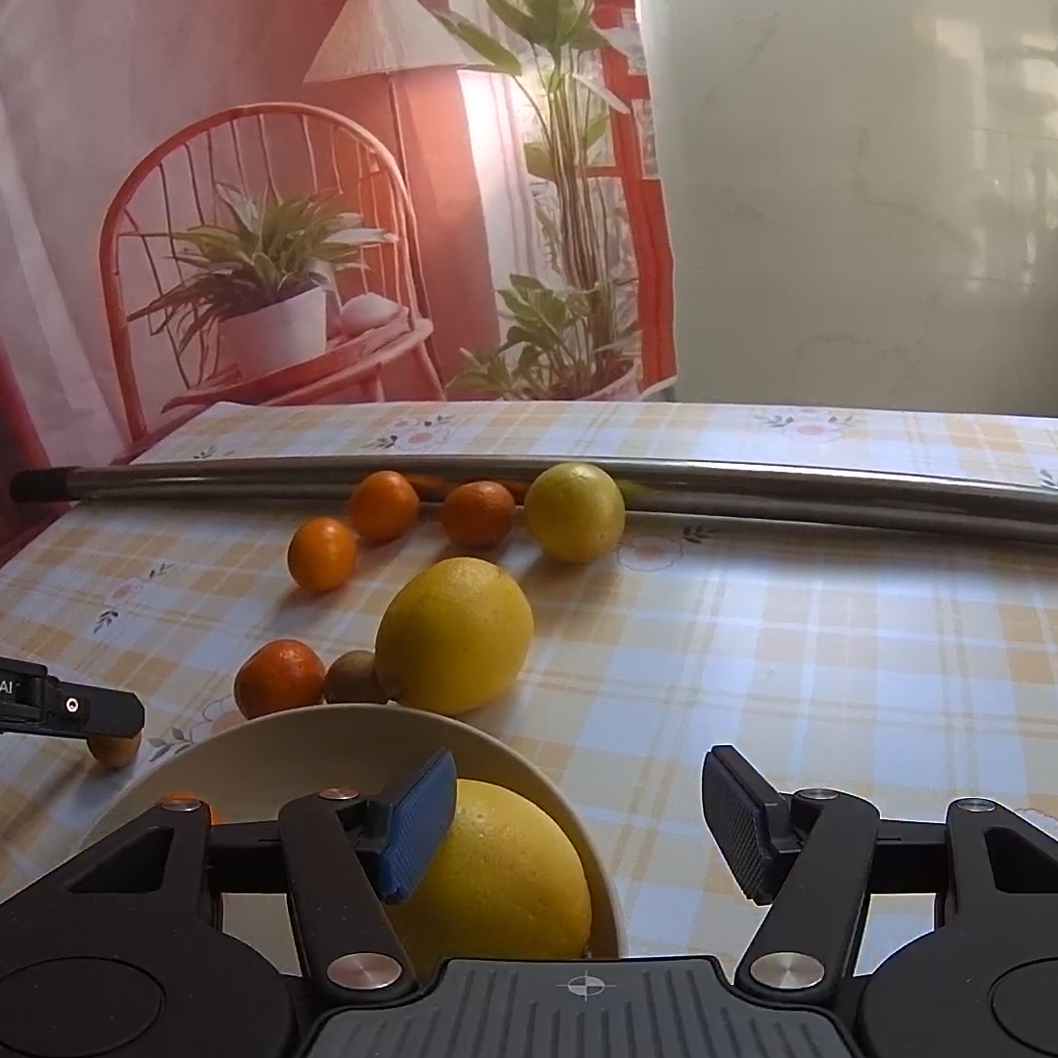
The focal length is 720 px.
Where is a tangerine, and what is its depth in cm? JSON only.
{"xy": [382, 507], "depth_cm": 36.9}
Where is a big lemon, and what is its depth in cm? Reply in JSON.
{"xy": [505, 890], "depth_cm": 15.6}
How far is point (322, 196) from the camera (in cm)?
73.2
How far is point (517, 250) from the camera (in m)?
0.958
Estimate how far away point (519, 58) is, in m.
0.811
